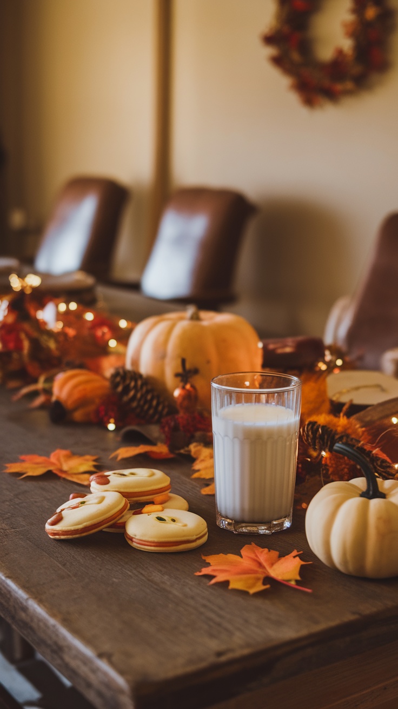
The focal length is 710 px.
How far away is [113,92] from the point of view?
14.0 feet

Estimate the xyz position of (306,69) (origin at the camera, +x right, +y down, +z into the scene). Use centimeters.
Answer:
(44, -117, 293)

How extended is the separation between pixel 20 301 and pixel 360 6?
193 centimetres

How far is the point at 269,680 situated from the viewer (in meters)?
0.52

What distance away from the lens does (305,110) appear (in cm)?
305

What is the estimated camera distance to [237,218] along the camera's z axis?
3.01 metres

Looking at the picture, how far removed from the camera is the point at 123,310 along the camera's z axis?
183cm

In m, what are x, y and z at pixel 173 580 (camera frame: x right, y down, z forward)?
(-0.02, 0.20, 0.62)

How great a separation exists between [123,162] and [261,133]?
4.02 feet

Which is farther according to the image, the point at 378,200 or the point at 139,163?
the point at 139,163

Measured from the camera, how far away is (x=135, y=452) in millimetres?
951

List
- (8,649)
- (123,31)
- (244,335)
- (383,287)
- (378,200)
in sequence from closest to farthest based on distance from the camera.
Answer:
1. (244,335)
2. (8,649)
3. (383,287)
4. (378,200)
5. (123,31)

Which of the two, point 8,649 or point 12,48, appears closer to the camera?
point 8,649

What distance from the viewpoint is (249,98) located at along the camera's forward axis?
3.33 meters

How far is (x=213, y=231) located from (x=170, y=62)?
133 centimetres

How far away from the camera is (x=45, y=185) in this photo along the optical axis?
201 inches

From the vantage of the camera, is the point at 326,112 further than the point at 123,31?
No

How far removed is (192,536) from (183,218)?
264 cm

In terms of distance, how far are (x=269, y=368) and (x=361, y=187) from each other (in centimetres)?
183

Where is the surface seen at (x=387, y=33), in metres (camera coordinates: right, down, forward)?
(0.70, -1.19, 2.64)

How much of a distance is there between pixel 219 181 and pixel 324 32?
94 centimetres

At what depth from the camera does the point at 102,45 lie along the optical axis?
4.30m

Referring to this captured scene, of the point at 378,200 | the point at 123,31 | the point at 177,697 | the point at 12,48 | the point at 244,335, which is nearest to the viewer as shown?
the point at 177,697
